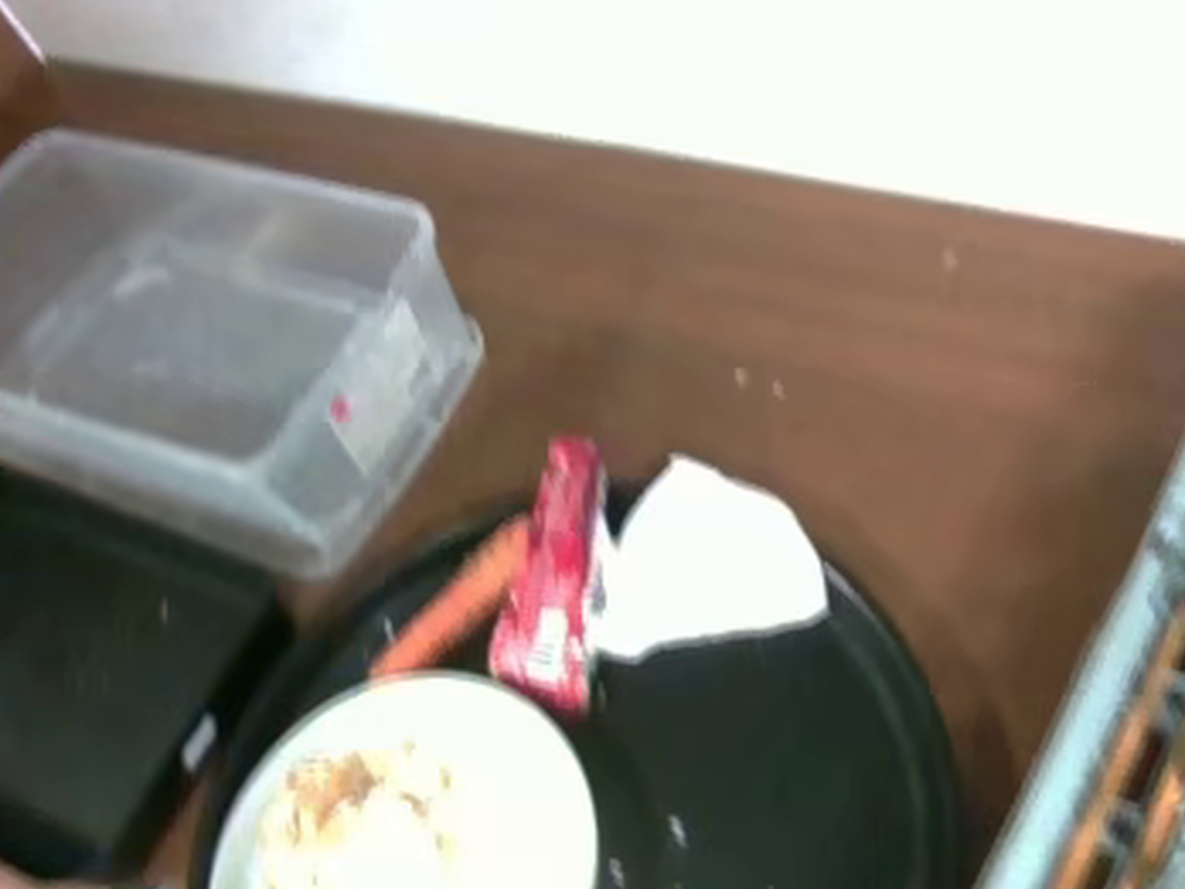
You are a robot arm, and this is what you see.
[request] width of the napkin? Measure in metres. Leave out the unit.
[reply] 0.10
